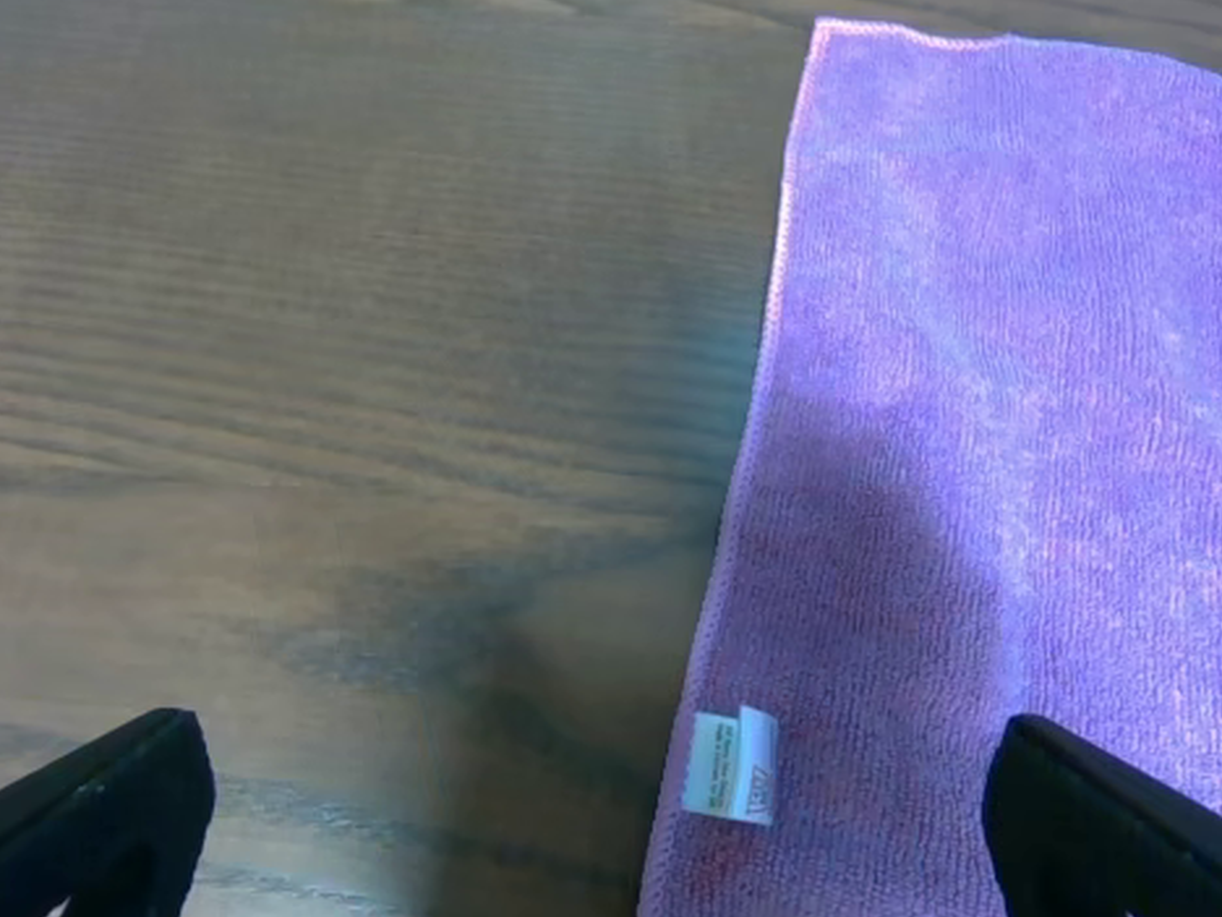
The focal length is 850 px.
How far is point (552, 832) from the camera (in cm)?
18.0
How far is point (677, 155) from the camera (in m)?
0.26
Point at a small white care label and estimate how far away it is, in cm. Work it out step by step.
Location: (732, 751)
Opposite edges: (725, 815), (744, 707)
Size in the image = √((744 − 725)² + (815 − 707)²) = 110 px
Actual size ≈ 2.3 cm
Depth = focal length × actual size ÷ size in the image = 850 × 2.3 ÷ 110 = 17.8 cm
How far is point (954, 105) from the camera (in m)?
0.27
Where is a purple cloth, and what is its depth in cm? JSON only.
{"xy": [1074, 510], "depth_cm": 21.3}
